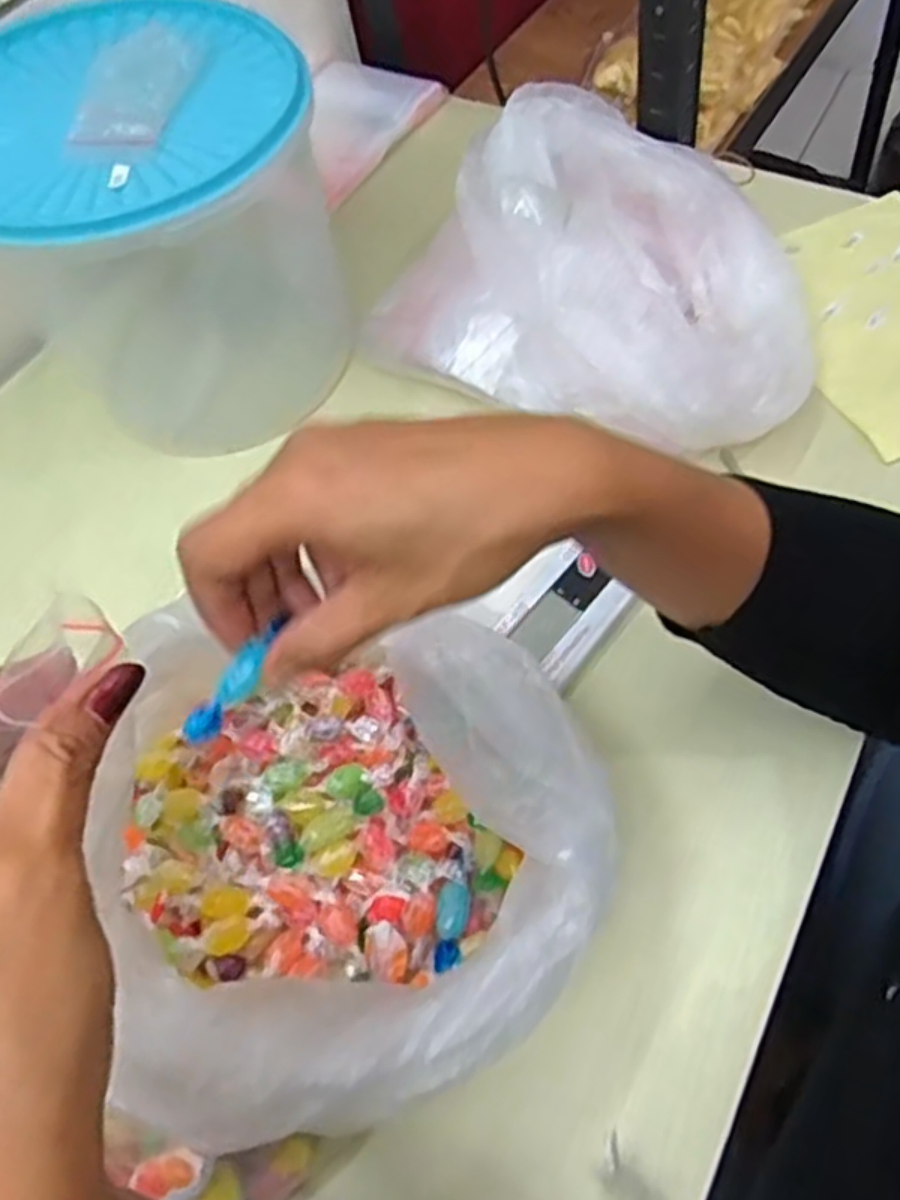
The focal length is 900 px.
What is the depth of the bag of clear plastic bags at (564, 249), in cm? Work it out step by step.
Endpoints: (454, 188), (812, 390)
Real span ≈ 25.3 cm
Span in pixels = √((812 - 454)² + (390 - 188)²) = 411 px
Depth = focal length · real span / span in pixels = 900 · 25.3 / 411 = 55.4 cm
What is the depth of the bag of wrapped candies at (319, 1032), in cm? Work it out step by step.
Endpoints: (188, 602), (188, 1148)
Real span ≈ 23.1 cm
Span in pixels = 1148 - 602 = 546 px
Depth = focal length · real span / span in pixels = 900 · 23.1 / 546 = 38.1 cm
